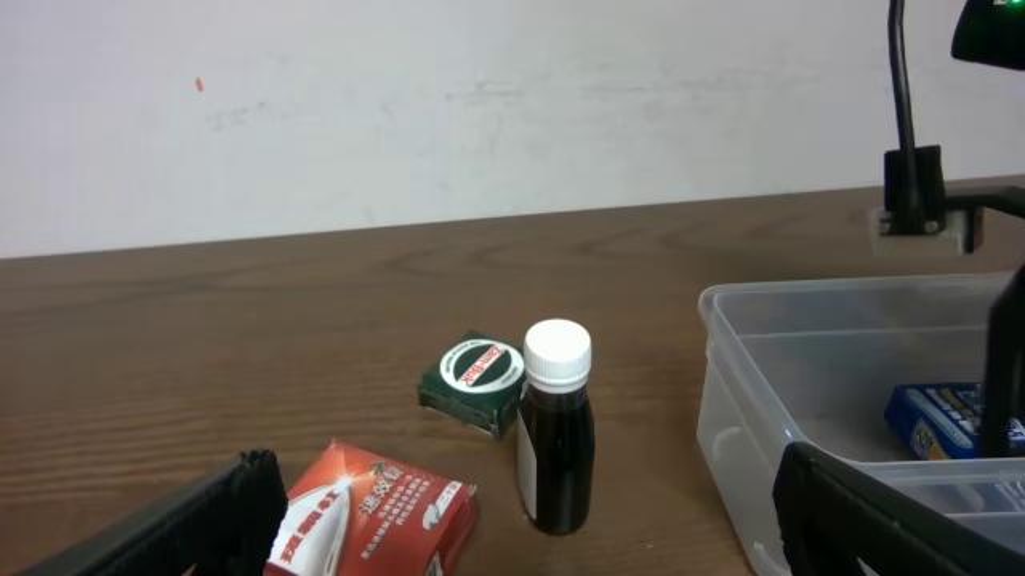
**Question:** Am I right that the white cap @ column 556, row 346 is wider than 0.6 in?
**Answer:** Yes

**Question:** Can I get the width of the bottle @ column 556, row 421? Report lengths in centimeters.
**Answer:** Something like 3.6 cm.

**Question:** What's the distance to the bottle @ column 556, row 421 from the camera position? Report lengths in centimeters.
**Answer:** 23.5 cm.

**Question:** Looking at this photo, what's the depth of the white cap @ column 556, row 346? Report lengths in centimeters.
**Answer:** 22.6 cm.

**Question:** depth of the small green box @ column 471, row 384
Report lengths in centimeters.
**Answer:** The camera is 33.4 cm from the small green box @ column 471, row 384.

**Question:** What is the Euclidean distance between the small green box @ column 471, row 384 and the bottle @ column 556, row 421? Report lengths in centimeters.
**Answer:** About 11.0 cm, straight-line.

